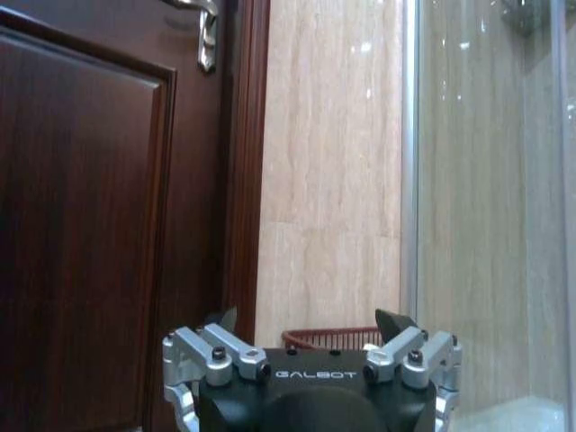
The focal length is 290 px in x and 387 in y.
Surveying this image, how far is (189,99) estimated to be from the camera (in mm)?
674

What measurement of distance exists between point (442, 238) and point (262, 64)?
23.07 inches

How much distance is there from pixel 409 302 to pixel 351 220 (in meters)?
0.259

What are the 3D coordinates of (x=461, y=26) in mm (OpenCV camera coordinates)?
(490, -438, 883)

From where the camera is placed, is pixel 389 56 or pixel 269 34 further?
pixel 389 56

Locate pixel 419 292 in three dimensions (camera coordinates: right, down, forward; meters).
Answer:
(0.345, 0.148, 0.833)

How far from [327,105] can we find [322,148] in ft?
0.284

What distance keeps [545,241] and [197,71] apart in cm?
81.3

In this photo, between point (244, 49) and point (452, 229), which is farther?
point (452, 229)

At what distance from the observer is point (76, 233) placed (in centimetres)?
55.8

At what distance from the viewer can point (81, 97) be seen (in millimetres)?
572

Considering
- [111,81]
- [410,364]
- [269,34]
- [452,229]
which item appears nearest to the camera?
[410,364]

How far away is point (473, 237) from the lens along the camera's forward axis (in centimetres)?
75.3

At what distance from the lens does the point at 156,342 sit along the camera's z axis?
616 mm

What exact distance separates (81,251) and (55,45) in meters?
0.298

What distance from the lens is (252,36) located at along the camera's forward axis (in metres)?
0.654

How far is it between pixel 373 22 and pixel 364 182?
1.174ft

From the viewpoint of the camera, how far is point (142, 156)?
62.1cm

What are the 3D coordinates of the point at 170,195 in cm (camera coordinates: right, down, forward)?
(-27.5, -4.4, 64.4)

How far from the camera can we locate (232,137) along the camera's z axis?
658mm

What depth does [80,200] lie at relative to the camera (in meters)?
0.563

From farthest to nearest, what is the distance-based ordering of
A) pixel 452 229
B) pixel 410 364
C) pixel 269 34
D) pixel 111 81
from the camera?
pixel 452 229 → pixel 269 34 → pixel 111 81 → pixel 410 364

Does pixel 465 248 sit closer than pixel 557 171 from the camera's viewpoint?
No
